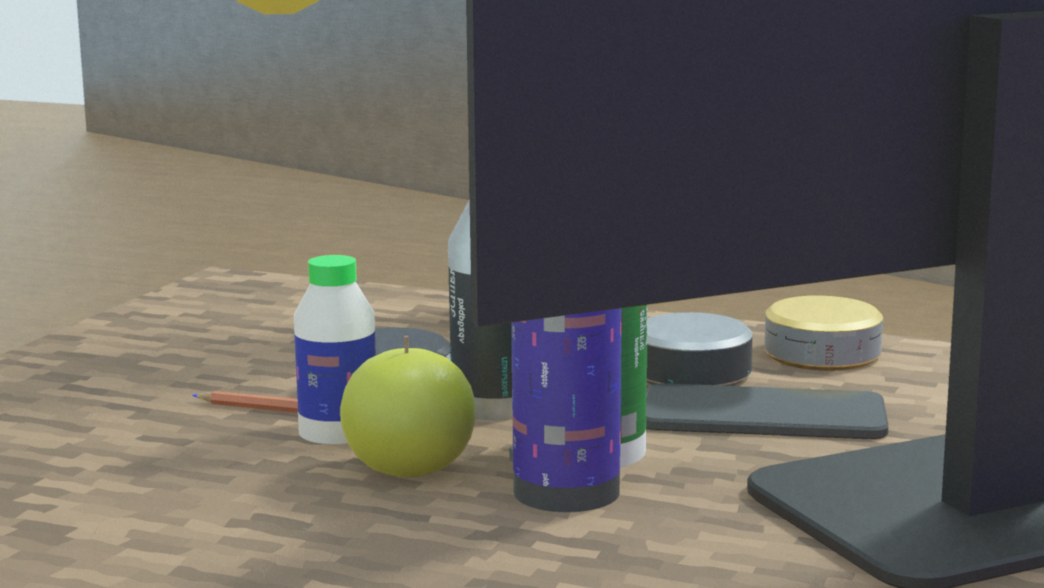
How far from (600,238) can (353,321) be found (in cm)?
28.1

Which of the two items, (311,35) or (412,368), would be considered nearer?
(412,368)

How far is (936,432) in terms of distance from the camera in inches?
42.73

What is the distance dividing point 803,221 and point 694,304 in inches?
114.92

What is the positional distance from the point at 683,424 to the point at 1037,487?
0.776ft

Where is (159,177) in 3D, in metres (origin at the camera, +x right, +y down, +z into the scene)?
(-1.130, -0.364, 5.269)

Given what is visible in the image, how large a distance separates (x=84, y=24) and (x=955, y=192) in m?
5.468

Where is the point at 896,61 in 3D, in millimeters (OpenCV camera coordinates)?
(192, -119, 867)

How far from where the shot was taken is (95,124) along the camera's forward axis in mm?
6072

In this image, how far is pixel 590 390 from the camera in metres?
0.945

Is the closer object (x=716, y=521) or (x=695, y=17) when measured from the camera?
(x=695, y=17)

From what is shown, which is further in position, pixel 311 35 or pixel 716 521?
pixel 311 35

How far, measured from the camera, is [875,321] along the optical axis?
121.8 centimetres

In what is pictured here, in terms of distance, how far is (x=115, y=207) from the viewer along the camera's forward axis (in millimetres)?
4842

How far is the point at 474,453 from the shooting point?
1055 millimetres

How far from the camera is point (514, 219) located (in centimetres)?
79.9

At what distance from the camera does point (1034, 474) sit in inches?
36.90
